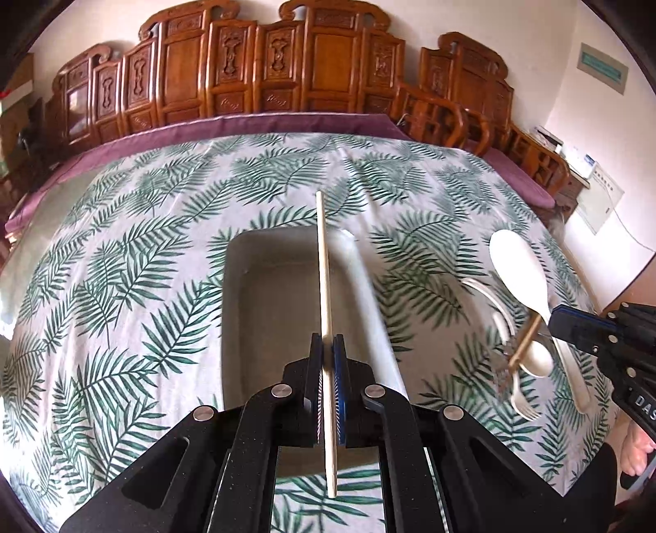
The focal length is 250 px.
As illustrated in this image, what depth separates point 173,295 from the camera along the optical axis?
237 mm

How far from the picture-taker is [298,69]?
834mm

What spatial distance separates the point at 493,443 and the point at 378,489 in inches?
6.40

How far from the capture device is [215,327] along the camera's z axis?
22.4 cm

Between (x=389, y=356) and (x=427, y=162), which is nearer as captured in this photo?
(x=389, y=356)

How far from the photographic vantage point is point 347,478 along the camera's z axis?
0.511 ft

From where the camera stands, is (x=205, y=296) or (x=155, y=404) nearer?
(x=155, y=404)

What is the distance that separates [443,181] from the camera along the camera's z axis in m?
0.46

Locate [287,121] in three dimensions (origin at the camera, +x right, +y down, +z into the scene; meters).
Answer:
(-0.157, -0.619, 0.847)

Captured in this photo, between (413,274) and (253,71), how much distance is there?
1.13 m

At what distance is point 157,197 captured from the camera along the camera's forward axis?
33.7cm

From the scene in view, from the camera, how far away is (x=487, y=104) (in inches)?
38.87

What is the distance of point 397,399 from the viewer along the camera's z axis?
0.238 ft

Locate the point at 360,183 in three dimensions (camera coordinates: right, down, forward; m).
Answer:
(0.054, -0.158, 0.397)

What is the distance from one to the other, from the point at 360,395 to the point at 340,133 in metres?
0.94

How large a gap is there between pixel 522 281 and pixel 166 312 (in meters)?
0.31

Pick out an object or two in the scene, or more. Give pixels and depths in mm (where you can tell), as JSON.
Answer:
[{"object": "white spoon", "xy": [537, 359], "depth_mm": 224}, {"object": "pale wooden chopstick", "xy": [323, 263]}, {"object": "grey rectangular tray", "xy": [267, 312], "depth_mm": 240}, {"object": "paddle", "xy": [519, 267], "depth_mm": 129}, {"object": "white fork", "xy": [523, 400], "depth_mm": 200}, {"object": "leaf-patterned cloth", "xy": [144, 254], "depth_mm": 259}]

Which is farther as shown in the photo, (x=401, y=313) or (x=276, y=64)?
(x=276, y=64)
